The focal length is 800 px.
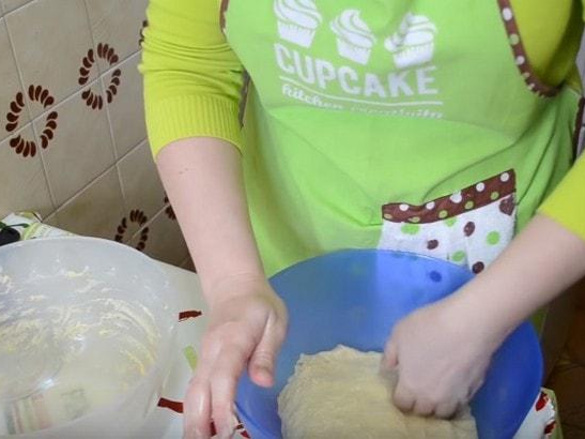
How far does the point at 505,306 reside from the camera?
1.74 ft

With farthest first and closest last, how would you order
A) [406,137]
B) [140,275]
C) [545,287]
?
1. [140,275]
2. [406,137]
3. [545,287]

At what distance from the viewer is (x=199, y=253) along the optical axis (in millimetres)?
625

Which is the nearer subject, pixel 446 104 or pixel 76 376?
pixel 446 104

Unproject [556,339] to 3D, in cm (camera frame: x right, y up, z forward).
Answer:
(51, -23, 155)

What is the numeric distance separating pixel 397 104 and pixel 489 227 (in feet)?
0.51

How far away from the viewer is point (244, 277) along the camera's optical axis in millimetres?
595

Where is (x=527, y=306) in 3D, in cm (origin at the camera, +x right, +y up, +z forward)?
(16, -6, 54)

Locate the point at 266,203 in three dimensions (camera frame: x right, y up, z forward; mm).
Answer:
(-26, 16, 807)

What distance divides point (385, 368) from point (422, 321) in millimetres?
106

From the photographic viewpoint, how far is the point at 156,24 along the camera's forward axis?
2.26ft

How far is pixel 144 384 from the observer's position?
2.12ft

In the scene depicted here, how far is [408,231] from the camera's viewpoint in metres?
0.72

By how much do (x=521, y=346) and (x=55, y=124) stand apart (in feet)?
2.14

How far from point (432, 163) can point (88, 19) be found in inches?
21.2

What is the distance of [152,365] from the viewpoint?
72 centimetres

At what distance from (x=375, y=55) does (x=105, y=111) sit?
0.59 m

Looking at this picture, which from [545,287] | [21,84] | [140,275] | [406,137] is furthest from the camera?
[21,84]

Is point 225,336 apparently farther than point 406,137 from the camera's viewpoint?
No

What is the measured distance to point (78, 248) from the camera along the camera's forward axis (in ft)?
2.64

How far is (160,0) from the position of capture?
673 mm

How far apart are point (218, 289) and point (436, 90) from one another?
0.22 metres

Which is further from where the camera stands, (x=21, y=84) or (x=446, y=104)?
(x=21, y=84)
